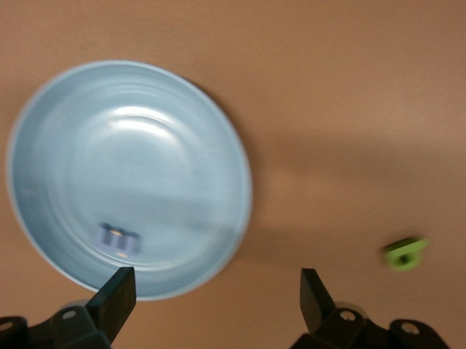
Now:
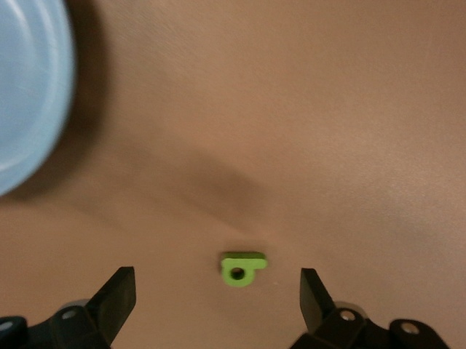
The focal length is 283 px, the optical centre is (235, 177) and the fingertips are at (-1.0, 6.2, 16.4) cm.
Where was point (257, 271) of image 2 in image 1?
[421, 251]
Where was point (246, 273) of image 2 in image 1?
[411, 256]
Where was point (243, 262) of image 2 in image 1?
[405, 248]
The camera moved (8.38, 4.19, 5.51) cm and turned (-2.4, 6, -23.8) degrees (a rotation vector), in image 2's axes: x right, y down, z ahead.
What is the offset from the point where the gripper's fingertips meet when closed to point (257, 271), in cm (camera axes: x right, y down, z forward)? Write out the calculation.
In image 1: (421, 251)
Lens distortion: small
Corrected for the turn = (421, 251) rotated by (2.4, -6, 23.8) degrees = (340, 293)
Disparity in x = 340 - 257 = 83 px
Pixels from centre = 340 - 235 = 105 px
Depth = (focal length · move right - pixels from centre · move ahead) / disparity = (283 · 8.38 - 105 · 5.51) / 83 = (2371.54 - 578.55) / 83 = 1792.99 / 83 = 21.6 cm
Right of the camera = (x - centre x) · depth / focal length = (257 - 235) · 21.6 / 283 = 1.7 cm
Down from the camera = (y - centre y) · depth / focal length = (271 - 177) · 21.6 / 283 = 7.2 cm
From the fingertips = (right, down, depth) - fingertips = (1.7, 7.2, 21.6) - (-1.0, 6.2, 16.4) = (2.7, 1.0, 5.2) cm
If I closed now, would that point be between the fingertips? no
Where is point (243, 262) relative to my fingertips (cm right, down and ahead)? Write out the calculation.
In image 1: (405, 248)
Lens distortion: small
Corrected for the turn = (405, 248) rotated by (2.4, -6, 23.8) degrees = (329, 285)
Disparity in x = 329 - 243 = 86 px
Pixels from centre = 329 - 235 = 94 px
Depth = (focal length · move right - pixels from centre · move ahead) / disparity = (283 · 8.38 - 94 · 5.51) / 86 = (2371.54 - 517.94) / 86 = 1853.6 / 86 = 21.6 cm
Right of the camera = (x - centre x) · depth / focal length = (243 - 235) · 21.6 / 283 = 0.6 cm
Down from the camera = (y - centre y) · depth / focal length = (262 - 177) · 21.6 / 283 = 6.5 cm
From the fingertips = (right, down, depth) - fingertips = (0.6, 6.5, 21.6) - (-1.0, 6.2, 16.4) = (1.6, 0.3, 5.2) cm
If I closed now, would that point be between the fingertips? no
